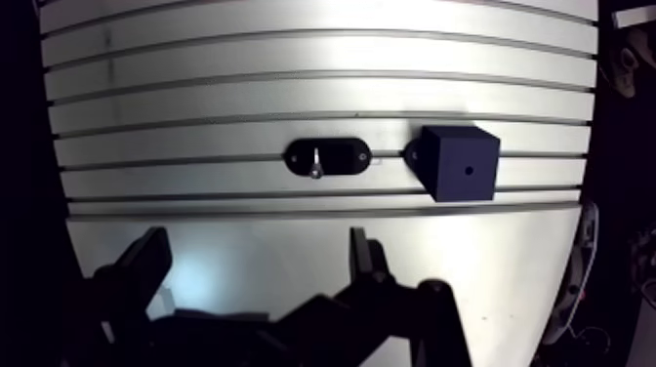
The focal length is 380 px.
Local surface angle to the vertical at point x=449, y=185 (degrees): 88
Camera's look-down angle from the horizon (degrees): 72
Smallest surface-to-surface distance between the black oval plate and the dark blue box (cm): 5.6
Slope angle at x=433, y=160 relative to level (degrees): 81
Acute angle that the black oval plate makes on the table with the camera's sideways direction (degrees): 1
